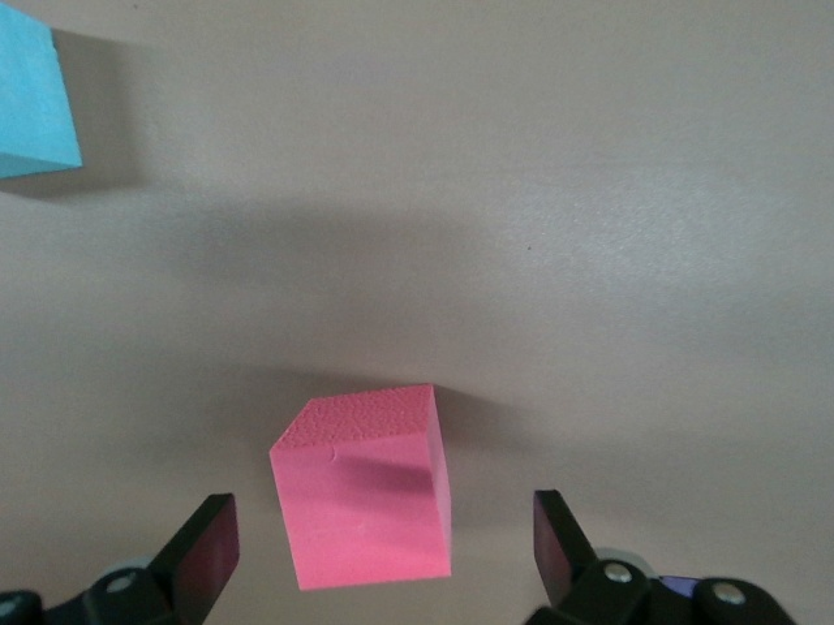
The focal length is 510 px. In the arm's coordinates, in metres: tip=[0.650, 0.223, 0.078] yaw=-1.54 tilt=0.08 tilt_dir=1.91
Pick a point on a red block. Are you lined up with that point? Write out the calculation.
Red block: at (366, 505)
Spot straight below the gripper: (392, 477)
Offset right in the picture ≈ -0.009 m
Offset up in the picture ≈ -0.011 m
Picture right, in the arm's axes = (cos(yaw), sin(yaw)) = (cos(-1.54), sin(-1.54)) = (0.031, -1.000)
Picture up, in the arm's axes = (-sin(yaw), cos(yaw)) = (1.000, 0.031)
Move = offset right * picture right + offset up * picture up = -0.009 * (0.031, -1.000) + (-0.011) * (1.000, 0.031) = (-0.011, 0.009) m
New position = tip + move = (0.650, 0.223) + (-0.011, 0.009) = (0.639, 0.232) m
Length of the move = sqrt((-0.011)^2 + 0.009^2) = 0.014 m
Lined up (within 0.02 m)? 0.014 < 0.02, so yes
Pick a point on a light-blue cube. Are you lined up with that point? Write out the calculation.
Light-blue cube: at (35, 95)
Spot straight below the gripper: (392, 477)
Offset right in the picture ≈ -0.152 m
Offset up in the picture ≈ 0.146 m
Picture right, in the arm's axes = (cos(yaw), sin(yaw)) = (cos(-1.54), sin(-1.54)) = (0.031, -1.000)
Picture up, in the arm's axes = (-sin(yaw), cos(yaw)) = (1.000, 0.031)
Move = offset right * picture right + offset up * picture up = -0.152 * (0.031, -1.000) + 0.146 * (1.000, 0.031) = (0.141, 0.157) m
New position = tip + move = (0.650, 0.223) + (0.141, 0.157) = (0.791, 0.380) m
Length of the move = sqrt(0.141^2 + 0.157^2) = 0.211 m
Lined up (within 0.02 m)? 0.211 >= 0.02, so no
